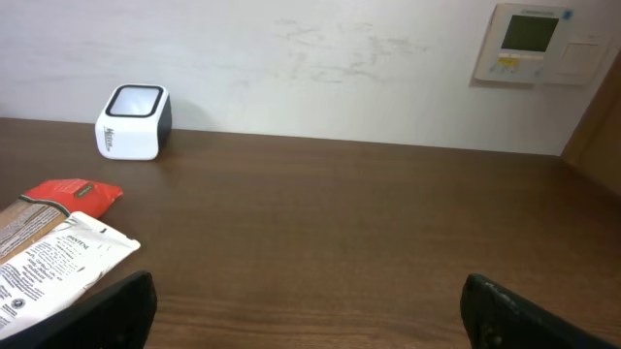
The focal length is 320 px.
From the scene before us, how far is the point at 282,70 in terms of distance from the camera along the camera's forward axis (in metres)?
0.57

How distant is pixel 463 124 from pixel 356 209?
351 mm

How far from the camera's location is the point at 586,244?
0.41 m

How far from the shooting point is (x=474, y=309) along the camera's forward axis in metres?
0.09

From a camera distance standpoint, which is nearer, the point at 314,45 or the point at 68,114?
the point at 314,45

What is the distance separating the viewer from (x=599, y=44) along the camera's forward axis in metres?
0.56

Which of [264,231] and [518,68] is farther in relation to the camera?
[518,68]

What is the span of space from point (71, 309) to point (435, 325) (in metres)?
0.29

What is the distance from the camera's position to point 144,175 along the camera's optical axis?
461mm

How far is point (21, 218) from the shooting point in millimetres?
301

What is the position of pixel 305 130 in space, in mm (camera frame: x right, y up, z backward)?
(-5, 86, -633)

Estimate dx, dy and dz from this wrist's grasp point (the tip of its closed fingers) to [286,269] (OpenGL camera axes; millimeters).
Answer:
(-21, -64, -230)

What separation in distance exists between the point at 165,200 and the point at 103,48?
0.34 meters

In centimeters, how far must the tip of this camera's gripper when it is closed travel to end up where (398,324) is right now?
22.6

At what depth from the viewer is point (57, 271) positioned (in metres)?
0.28

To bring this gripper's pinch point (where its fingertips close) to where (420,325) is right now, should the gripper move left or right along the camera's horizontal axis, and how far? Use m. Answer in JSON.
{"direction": "right", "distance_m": 0.102}

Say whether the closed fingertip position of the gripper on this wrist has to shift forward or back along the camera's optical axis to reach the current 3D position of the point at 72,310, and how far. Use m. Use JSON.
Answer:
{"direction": "back", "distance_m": 0.028}

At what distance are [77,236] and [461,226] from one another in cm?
44.6

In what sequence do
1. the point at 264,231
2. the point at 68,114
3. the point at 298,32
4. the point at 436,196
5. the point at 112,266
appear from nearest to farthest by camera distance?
the point at 112,266, the point at 264,231, the point at 436,196, the point at 298,32, the point at 68,114

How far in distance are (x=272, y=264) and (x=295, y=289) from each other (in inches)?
1.59

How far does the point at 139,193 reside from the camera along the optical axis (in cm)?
42.2

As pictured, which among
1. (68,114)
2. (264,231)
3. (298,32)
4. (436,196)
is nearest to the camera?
(264,231)

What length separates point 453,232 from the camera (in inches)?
15.97

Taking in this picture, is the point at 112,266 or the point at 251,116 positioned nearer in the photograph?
the point at 112,266

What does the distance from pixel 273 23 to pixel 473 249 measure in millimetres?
462

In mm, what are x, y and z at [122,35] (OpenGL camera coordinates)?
(-321, 240, -542)

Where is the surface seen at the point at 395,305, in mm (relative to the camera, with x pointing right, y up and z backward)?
(83, -126, -297)
